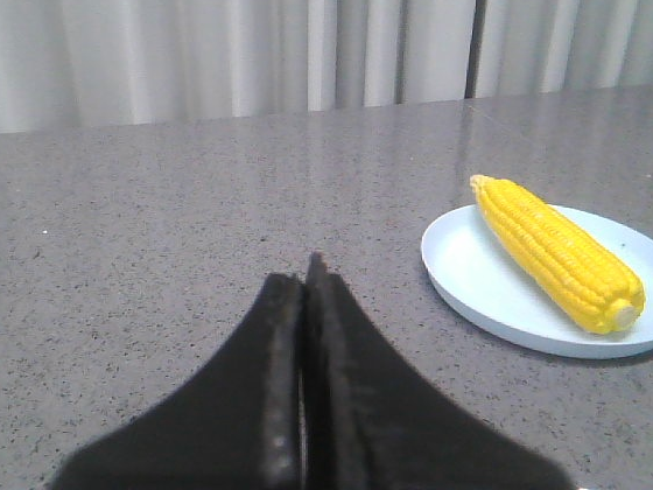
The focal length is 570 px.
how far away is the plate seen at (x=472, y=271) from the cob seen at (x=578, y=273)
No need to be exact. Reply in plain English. ~3 inches
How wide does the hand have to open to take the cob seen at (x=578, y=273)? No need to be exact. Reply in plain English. roughly 2 inches
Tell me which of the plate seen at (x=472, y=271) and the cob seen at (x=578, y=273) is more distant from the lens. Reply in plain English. That would be the plate.
